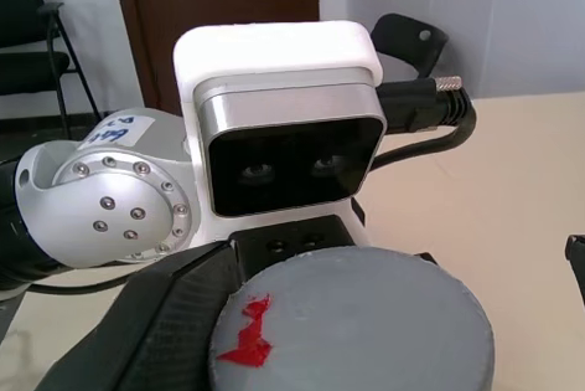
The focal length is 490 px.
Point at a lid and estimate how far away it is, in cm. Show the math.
Location: (350, 358)
Edge pixels: (212, 376), (494, 357)
Span in the image = √((494 − 212)² + (376 − 357)²) = 283 px
Real span ≈ 4.4 cm
Depth = focal length × real span / span in the image = 490 × 4.4 / 283 = 7.6 cm
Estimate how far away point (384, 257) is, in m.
0.10
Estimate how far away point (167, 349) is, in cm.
6.6
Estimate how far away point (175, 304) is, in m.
0.07
